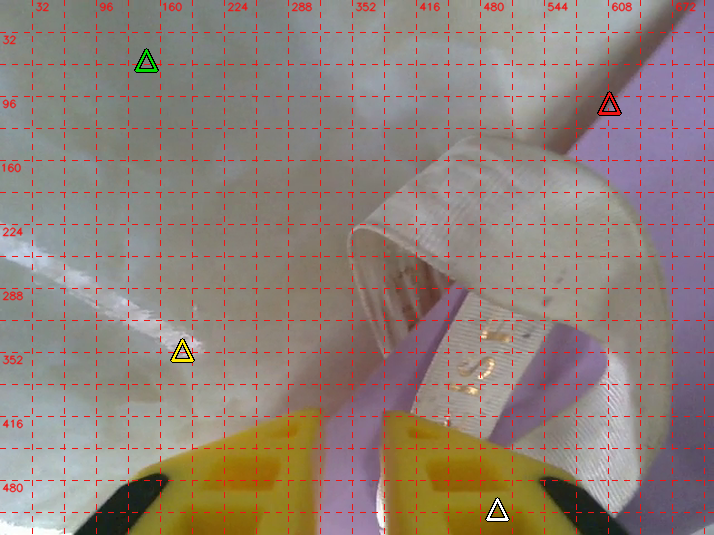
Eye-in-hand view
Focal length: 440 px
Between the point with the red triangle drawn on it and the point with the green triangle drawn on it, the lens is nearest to the point with the green triangle drawn on it.
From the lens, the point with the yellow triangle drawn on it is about 95 mm away.
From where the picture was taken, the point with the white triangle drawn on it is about 58 mm away.
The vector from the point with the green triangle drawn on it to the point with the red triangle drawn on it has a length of 91 mm.
